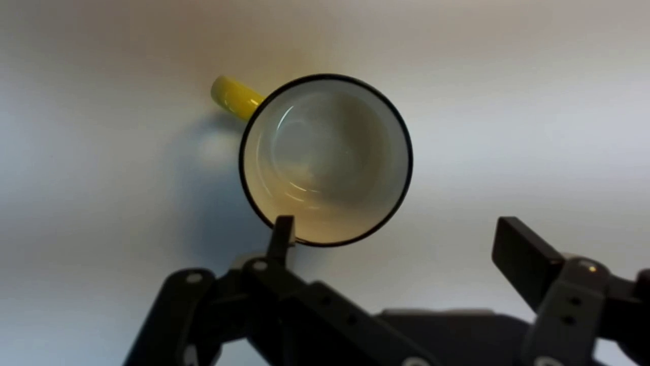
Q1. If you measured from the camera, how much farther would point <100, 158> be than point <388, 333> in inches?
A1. 8.2 inches

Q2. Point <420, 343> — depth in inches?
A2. 3.3 inches

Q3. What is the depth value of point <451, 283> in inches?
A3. 12.8 inches

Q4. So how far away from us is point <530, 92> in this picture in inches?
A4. 11.4 inches

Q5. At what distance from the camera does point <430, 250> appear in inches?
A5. 12.5 inches

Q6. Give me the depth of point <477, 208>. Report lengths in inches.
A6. 12.2 inches

